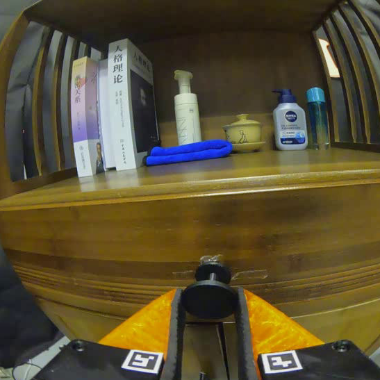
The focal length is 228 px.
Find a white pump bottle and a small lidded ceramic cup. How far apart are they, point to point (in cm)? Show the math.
White pump bottle: pixel (186, 111), depth ≈ 36.6 cm
Small lidded ceramic cup: pixel (243, 132), depth ≈ 38.1 cm
Difference across the image ≈ 10.8 cm
Depth difference = 38.1 − 36.6 = 1.5 cm
Total distance = √(difference across the image² + depth difference²) = √(10.8² + 1.5²) = 10.9 cm
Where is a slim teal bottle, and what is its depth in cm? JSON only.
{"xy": [317, 117], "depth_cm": 37.2}
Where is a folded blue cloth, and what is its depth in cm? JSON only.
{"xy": [189, 151], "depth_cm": 33.0}
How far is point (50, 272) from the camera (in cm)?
18.4
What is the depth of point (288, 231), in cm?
15.3
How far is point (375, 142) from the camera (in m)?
0.30
